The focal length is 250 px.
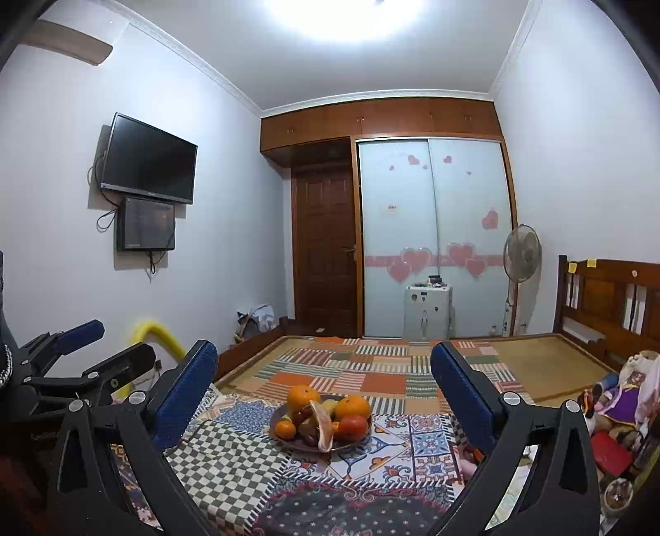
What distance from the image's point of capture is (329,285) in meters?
3.062

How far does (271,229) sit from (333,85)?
172.5 centimetres

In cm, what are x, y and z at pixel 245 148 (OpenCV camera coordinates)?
(-77.0, -126.2, 226.6)

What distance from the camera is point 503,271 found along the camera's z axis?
75.56 inches

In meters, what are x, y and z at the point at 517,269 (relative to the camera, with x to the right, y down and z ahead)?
(1.413, -0.035, 1.454)

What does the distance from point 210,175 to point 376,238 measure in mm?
1549

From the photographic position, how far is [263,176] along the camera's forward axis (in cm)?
263.7

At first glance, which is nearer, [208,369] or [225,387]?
[208,369]

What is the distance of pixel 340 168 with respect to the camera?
9.643ft

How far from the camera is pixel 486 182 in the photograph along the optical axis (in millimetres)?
1918

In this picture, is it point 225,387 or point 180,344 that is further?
point 180,344

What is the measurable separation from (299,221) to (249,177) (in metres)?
0.948

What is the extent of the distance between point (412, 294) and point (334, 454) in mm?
1673

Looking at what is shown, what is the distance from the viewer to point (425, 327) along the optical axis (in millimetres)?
1830

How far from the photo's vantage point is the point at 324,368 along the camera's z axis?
1.142 meters

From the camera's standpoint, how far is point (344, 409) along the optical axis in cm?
42.0

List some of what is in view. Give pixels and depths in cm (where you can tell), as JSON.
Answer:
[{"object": "soft toy", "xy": [619, 396]}, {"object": "fan", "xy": [522, 254], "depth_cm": 142.7}, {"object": "red apple", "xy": [353, 427], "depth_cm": 36.2}]

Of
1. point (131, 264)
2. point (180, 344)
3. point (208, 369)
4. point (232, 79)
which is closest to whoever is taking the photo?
point (208, 369)
